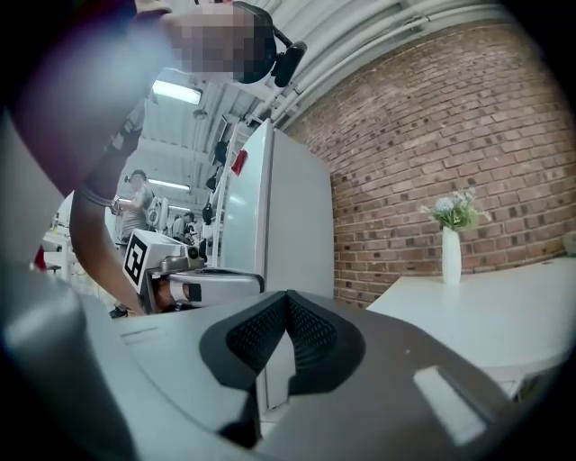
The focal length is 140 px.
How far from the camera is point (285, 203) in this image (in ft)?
1.942

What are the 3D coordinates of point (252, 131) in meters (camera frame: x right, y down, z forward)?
(-0.537, -1.472, 1.808)

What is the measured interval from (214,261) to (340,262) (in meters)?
0.845

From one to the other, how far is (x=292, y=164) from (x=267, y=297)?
68.0 cm

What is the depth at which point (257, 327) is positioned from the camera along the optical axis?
2.86 inches

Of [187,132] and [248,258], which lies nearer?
[248,258]

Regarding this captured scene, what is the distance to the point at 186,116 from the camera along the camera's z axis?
5.484 ft

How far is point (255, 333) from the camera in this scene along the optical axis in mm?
70

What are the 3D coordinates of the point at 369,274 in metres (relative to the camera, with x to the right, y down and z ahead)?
(0.466, 0.266, 0.682)

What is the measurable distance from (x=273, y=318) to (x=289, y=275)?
490mm

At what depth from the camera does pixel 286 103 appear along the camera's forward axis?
1.254m

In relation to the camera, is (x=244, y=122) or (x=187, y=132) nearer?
(x=244, y=122)

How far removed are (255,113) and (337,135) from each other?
1265mm

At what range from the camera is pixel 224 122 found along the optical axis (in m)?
1.632

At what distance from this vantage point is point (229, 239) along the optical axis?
0.705 m

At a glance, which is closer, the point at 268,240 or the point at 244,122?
the point at 268,240

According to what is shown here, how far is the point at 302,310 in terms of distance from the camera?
0.085m
